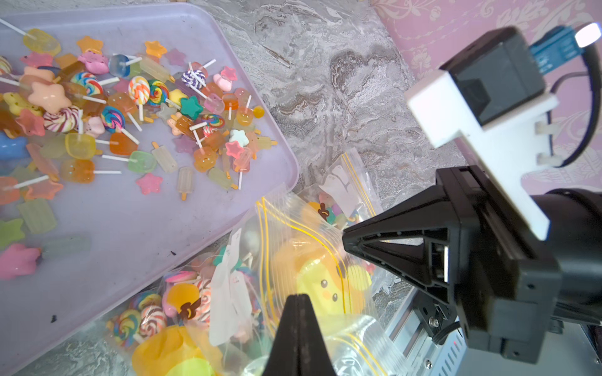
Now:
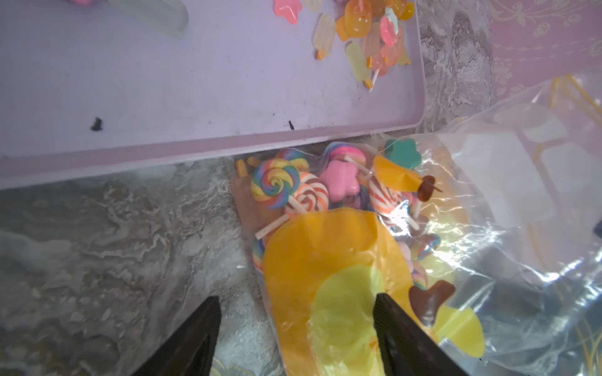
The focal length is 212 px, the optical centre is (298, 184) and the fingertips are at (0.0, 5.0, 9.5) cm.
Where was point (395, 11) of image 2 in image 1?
[240, 126]
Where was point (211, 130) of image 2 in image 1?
[117, 286]
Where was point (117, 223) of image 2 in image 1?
[75, 361]
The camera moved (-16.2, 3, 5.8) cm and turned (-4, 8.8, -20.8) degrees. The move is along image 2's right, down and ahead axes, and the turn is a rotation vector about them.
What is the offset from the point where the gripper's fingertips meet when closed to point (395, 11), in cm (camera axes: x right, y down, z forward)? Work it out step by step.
Match in image 1: (240, 126)
Lens distortion: small
With the camera's turn undone = (240, 126) rotated by (4, -8.8, 20.8) degrees = (232, 82)
Shift in x = 232 - 395 = -163 px
Pixels from centre = 232 - 298 = -66 px
Depth = (focal length × move right - pixels from centre × move ahead) / shift = (212 × (-16.2) - (-66) × 5.8) / (-163) = (-3434.4 - (-382.8)) / (-163) = -3051.6 / (-163) = 18.7 cm
Right of the camera ≈ 8.6 cm
Down from the camera ≈ -14.4 cm
Offset = (right, down, depth) - fingertips = (8.6, -14.4, 18.7) - (0.0, 5.0, 9.5) = (8.6, -19.4, 9.2) cm
Between the fingers? no
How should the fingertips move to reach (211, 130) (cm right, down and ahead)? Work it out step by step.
Match in image 1: (117, 286)
Lens distortion: small
With the camera's turn undone = (117, 286) rotated by (4, -8.8, 20.8) degrees = (30, 198)
Shift in x = 30 - 211 = -181 px
Pixels from centre = 30 - 298 = -268 px
Depth = (focal length × move right - pixels from centre × move ahead) / shift = (212 × (-16.2) - (-268) × 5.8) / (-181) = (-3434.4 - (-1554.4)) / (-181) = -1880 / (-181) = 10.4 cm
Right of the camera ≈ -4.3 cm
Down from the camera ≈ -2.5 cm
Offset = (right, down, depth) - fingertips = (-4.3, -2.5, 10.4) - (0.0, 5.0, 9.5) = (-4.3, -7.5, 0.9) cm
Between the fingers? no
